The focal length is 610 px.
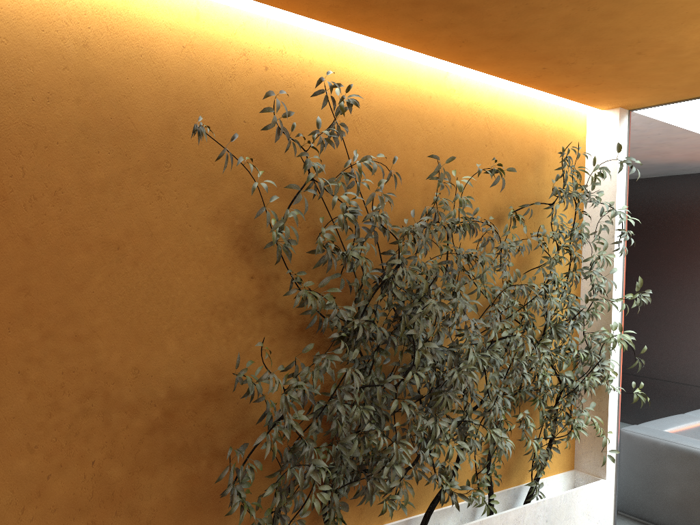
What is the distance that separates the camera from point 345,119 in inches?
124

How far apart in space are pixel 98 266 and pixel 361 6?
1606 mm

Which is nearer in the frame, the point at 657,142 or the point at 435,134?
the point at 435,134

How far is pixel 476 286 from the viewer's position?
3.77 metres

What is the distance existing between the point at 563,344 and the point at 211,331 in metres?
2.67

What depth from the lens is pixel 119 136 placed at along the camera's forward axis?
2491mm

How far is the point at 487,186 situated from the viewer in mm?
3809

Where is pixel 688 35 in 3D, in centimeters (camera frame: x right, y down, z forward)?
(163, -109, 292)

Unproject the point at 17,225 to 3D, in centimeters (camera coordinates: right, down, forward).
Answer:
(-125, -14, 228)

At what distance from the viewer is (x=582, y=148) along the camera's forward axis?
4.40 meters

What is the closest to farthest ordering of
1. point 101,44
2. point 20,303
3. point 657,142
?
point 20,303
point 101,44
point 657,142

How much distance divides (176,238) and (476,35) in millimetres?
1762

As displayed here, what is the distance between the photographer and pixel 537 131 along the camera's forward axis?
4.09m

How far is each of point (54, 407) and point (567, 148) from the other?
359 cm

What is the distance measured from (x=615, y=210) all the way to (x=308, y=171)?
2279mm

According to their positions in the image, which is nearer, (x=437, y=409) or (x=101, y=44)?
(x=101, y=44)

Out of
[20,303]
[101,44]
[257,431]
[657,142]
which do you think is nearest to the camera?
[20,303]

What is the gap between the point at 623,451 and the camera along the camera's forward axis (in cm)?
460

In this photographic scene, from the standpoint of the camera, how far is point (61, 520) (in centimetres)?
239

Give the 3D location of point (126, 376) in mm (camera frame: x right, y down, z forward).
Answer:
(-932, 475, 2530)

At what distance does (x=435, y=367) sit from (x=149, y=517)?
1.45 m

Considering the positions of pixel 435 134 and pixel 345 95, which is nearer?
pixel 345 95

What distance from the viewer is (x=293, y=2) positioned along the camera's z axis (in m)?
2.70
